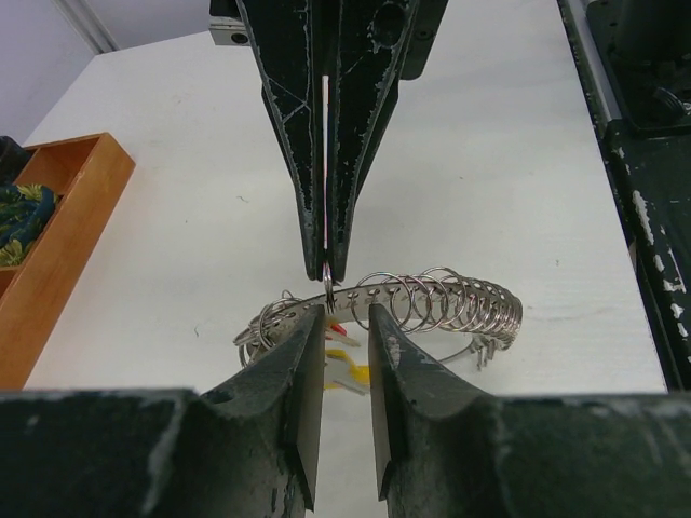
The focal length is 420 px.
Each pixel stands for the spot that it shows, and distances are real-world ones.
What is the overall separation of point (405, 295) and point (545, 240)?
0.600ft

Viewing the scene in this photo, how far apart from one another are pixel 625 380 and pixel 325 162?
0.22m

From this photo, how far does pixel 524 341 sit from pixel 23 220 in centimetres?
42.6

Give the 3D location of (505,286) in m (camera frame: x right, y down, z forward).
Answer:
(0.103, 0.019, 0.282)

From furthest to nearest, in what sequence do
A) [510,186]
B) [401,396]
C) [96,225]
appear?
[96,225] > [510,186] > [401,396]

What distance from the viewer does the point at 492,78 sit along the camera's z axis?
1.344ft

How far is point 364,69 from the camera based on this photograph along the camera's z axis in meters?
0.10

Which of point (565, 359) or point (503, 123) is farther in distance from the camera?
point (503, 123)

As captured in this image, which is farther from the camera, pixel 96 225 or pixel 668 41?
pixel 96 225

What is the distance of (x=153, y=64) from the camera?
625 millimetres

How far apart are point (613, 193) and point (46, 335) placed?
0.47 metres

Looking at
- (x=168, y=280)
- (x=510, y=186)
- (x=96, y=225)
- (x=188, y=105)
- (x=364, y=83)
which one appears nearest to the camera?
(x=364, y=83)

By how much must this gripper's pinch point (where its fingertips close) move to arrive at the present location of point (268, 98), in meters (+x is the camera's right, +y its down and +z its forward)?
(-0.019, -0.060, -0.041)

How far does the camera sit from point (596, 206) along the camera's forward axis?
29.9 centimetres

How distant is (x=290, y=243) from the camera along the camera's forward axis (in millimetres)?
351

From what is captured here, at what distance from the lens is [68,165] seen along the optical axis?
0.47 metres

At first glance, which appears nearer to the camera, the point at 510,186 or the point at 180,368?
the point at 180,368

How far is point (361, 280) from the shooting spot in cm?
31.3

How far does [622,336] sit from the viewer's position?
0.805 feet

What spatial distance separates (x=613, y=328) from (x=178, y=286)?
1.053ft

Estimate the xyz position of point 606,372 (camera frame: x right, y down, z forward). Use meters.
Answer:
(0.144, 0.065, 0.236)

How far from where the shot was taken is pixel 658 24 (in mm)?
323

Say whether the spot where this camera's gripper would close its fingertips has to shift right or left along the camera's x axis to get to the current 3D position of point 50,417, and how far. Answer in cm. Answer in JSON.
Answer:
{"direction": "left", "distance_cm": 2.1}

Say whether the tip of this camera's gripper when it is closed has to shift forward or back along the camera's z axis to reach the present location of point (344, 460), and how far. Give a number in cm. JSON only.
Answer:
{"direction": "forward", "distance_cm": 9.5}

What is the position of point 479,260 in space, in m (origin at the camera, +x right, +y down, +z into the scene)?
(0.090, 0.002, 0.298)

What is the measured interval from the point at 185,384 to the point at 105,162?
270 millimetres

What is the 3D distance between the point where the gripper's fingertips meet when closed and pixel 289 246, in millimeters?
208
